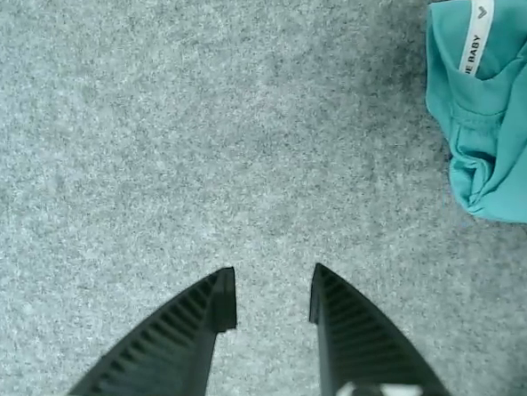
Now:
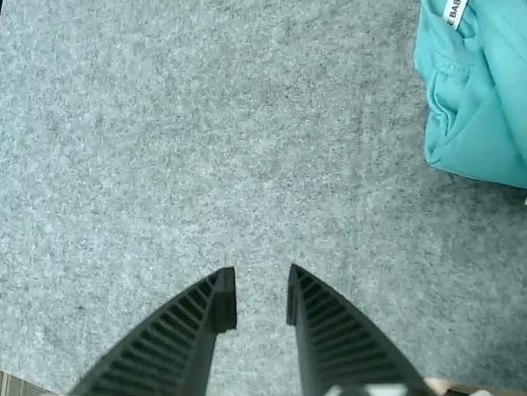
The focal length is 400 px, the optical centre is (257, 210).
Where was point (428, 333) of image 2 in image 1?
[467, 367]
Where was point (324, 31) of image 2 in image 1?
[319, 69]
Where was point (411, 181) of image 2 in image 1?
[434, 226]
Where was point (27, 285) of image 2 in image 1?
[20, 371]
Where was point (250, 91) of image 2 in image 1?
[242, 140]
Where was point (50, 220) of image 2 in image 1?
[27, 300]
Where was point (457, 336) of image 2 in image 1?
[493, 366]
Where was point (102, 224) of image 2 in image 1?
[95, 299]
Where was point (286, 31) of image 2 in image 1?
[274, 70]
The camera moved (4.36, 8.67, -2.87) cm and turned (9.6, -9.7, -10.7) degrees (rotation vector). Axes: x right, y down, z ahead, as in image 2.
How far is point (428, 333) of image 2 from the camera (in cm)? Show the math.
Same point in image 1: (467, 367)
Lens distortion: small
Corrected for the turn = (467, 367) rotated by (-9.6, 9.7, 10.7) degrees = (542, 528)
Shift in y = 528 − 333 = 195 px
Pixels from centre = 528 − 210 = 318 px
Depth = (focal length × move down − pixels from centre × move ahead) / shift = (400 × 8.67 − 318 × (-2.87)) / 195 = (3468 − (-912.66)) / 195 = 4380.66 / 195 = 22.5 cm
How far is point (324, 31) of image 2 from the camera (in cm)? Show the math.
Same point in image 1: (319, 69)
Lens distortion: small
Corrected for the turn = (319, 69) rotated by (-9.6, 9.7, 10.7) degrees = (406, 156)
Shift in y = 156 − 31 = 125 px
Pixels from centre = 156 − 210 = -54 px
Depth = (focal length × move down − pixels from centre × move ahead) / shift = (400 × 8.67 − (-54) × (-2.87)) / 125 = (3468 − 154.98) / 125 = 3313.02 / 125 = 26.5 cm
